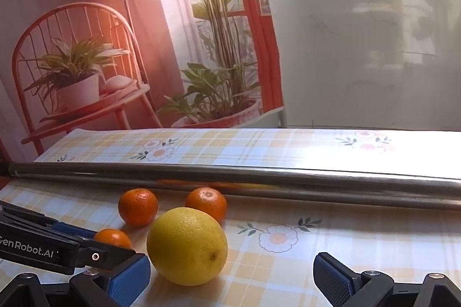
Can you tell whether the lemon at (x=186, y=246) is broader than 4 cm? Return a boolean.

True

